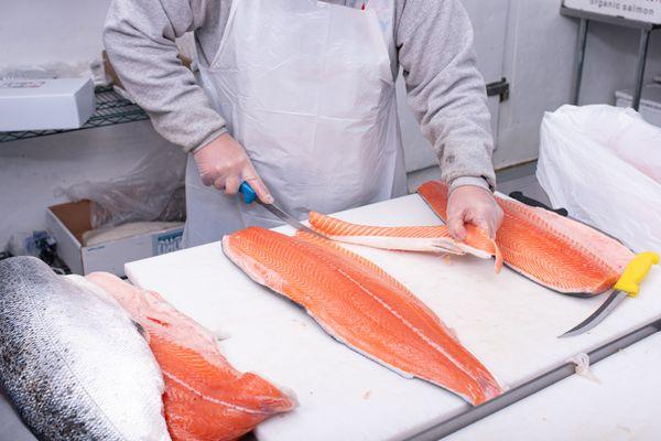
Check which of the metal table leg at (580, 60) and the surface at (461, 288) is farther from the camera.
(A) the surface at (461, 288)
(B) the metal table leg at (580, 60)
(B) the metal table leg at (580, 60)
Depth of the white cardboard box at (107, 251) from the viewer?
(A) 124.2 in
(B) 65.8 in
(A) 124.2 in
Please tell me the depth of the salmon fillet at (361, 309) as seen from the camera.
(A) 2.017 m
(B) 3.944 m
(A) 2.017 m
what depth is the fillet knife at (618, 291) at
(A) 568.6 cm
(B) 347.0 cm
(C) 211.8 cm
(C) 211.8 cm
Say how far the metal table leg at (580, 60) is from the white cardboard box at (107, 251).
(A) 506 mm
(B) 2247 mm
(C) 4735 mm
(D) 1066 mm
(B) 2247 mm
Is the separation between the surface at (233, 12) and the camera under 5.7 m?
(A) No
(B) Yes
(B) Yes
